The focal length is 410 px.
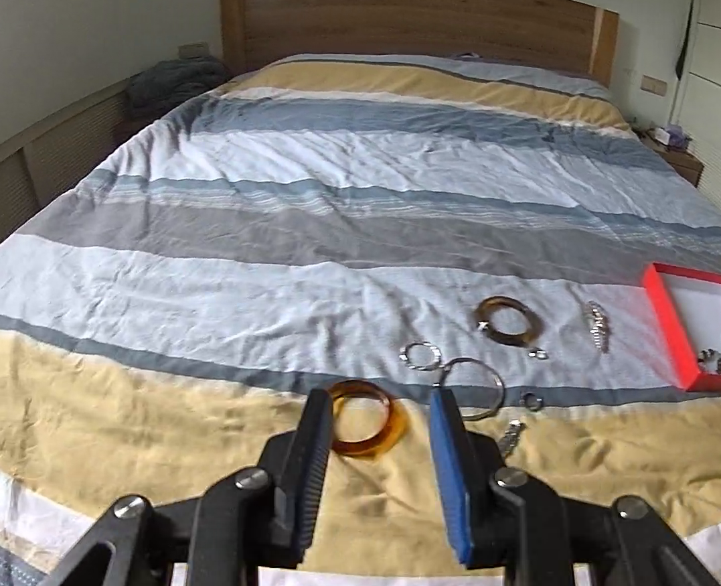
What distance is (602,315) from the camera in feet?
1.53

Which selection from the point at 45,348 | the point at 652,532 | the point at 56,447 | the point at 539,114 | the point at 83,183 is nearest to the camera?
the point at 652,532

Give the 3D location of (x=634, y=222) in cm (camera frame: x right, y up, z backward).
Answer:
(53.9, 14.0, -67.1)

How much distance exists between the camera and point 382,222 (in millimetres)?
630

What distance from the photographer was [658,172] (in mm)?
931

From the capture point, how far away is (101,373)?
37.5cm

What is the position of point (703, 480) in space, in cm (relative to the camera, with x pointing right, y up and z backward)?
(34.8, -19.4, -27.7)

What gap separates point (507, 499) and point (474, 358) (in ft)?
1.17

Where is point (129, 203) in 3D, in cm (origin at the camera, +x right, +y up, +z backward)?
(-43.9, 16.9, -67.8)

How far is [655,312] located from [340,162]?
0.65 metres

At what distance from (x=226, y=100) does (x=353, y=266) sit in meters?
1.07

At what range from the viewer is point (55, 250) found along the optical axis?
54.3 centimetres

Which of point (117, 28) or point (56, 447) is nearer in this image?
point (56, 447)

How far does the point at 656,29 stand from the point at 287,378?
91.40 inches

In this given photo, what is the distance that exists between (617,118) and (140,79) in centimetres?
210.0

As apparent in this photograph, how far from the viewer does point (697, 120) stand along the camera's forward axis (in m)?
1.41

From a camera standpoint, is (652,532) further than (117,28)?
No

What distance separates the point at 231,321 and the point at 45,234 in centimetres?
45.9

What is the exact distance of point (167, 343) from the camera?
1.387 ft

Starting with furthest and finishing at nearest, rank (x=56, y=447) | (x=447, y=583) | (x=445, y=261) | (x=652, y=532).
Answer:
1. (x=445, y=261)
2. (x=56, y=447)
3. (x=447, y=583)
4. (x=652, y=532)

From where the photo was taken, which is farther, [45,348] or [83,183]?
[83,183]

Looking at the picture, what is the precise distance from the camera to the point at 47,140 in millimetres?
1157

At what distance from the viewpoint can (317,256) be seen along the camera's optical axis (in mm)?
553
